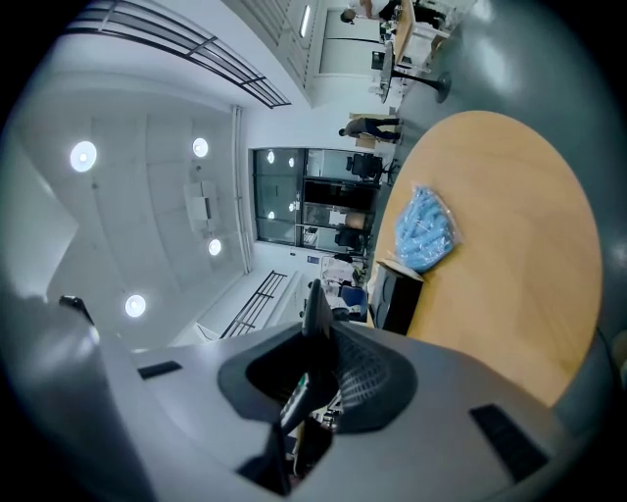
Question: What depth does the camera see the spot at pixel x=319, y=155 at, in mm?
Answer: The spot at pixel x=319, y=155 has a depth from the camera of 3909 millimeters.

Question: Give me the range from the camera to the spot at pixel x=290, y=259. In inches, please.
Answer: The distance between the lens and the spot at pixel x=290, y=259 is 210.6 inches.

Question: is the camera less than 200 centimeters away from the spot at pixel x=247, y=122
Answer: no

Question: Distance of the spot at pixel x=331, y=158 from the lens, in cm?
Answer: The distance from the camera to the spot at pixel x=331, y=158 is 389.4 centimeters.

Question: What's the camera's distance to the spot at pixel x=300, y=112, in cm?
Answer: The spot at pixel x=300, y=112 has a depth from the camera of 319.3 centimeters.

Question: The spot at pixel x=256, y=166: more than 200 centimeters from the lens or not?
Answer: yes

